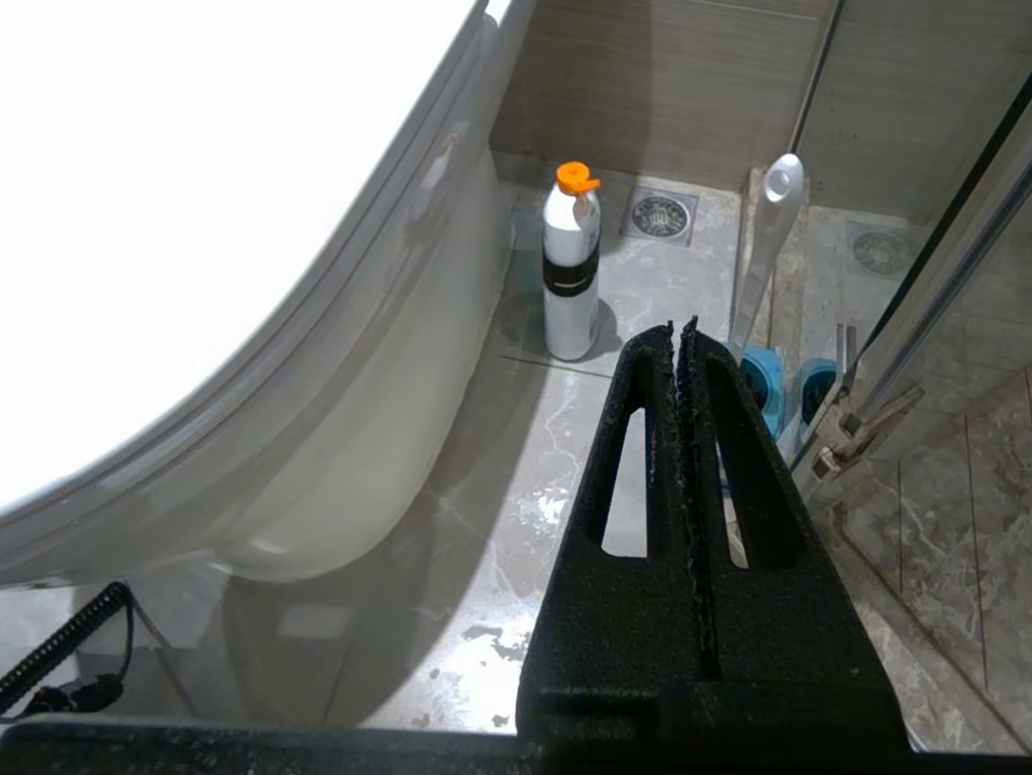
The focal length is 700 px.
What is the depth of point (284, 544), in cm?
55.5
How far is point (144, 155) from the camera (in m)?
0.38
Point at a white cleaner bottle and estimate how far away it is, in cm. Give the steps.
Pixel: (572, 275)
Edge pixels: (541, 260), (598, 260)
Size in the image = 598 − 541 = 57 px
Actual size ≈ 5.2 cm
Depth = focal length × actual size / size in the image = 700 × 5.2 / 57 = 63.9 cm
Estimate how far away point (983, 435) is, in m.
0.73
